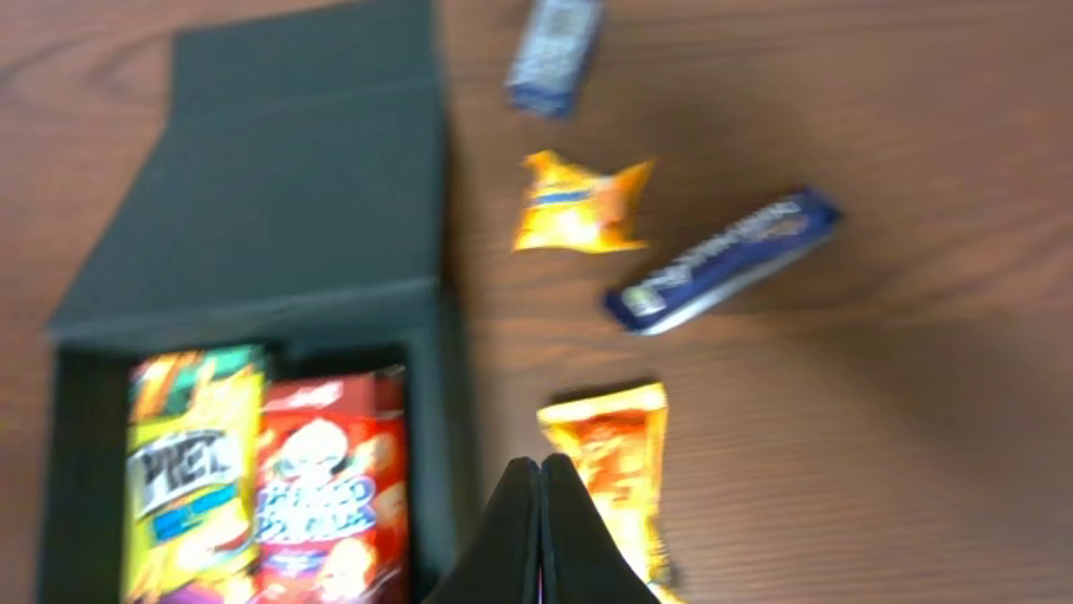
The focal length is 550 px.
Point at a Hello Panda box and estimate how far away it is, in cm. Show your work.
Pixel: (332, 527)
Opposite edges: (257, 487), (404, 487)
Span in pixels = 404 − 257 = 147 px
Actual span ≈ 7.3 cm
Depth = focal length × actual span / span in pixels = 550 × 7.3 / 147 = 27.3 cm
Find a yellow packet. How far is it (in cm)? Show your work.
Pixel: (582, 202)
Opposite edges: (528, 199), (634, 210)
Span in pixels = √((634 − 528)² + (210 − 199)²) = 107 px
Actual span ≈ 6.4 cm
Depth = focal length × actual span / span in pixels = 550 × 6.4 / 107 = 32.9 cm
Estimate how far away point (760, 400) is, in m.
0.314
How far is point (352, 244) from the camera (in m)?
0.279
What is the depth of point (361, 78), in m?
0.378
